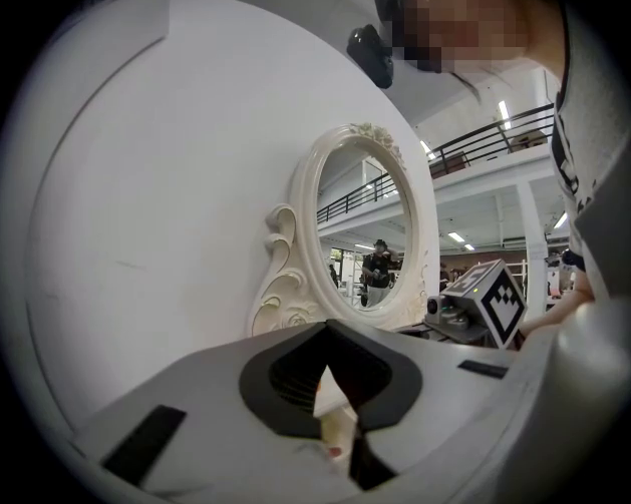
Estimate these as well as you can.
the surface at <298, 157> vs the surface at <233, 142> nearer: The surface at <233, 142>
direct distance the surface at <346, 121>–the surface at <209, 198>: 466mm
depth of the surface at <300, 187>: 305mm
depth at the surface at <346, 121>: 393mm
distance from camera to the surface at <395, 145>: 468mm
